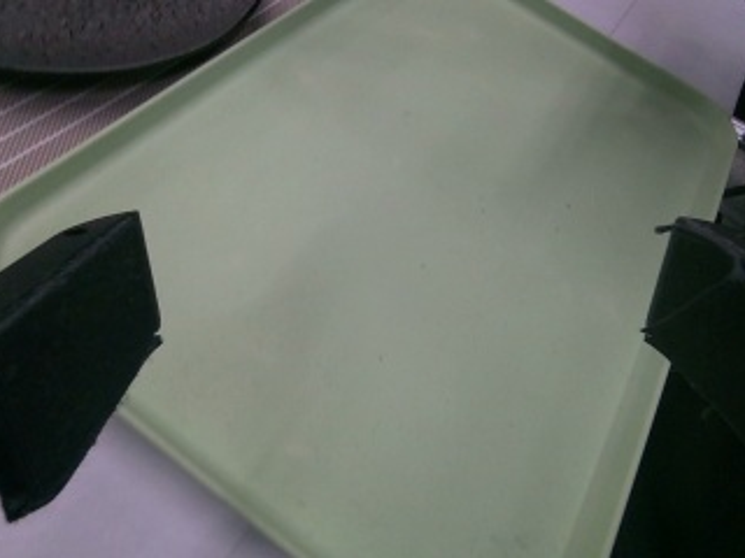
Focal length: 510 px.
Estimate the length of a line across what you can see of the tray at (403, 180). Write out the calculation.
Real size ~ 28.2 cm
Edge pixels: (54, 167), (648, 349)
Size in pixels = sqrt((648 - 54)**2 + (349 - 167)**2) = 621 px
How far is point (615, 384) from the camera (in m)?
0.232
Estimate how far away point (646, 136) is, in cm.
32.7
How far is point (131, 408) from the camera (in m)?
0.179
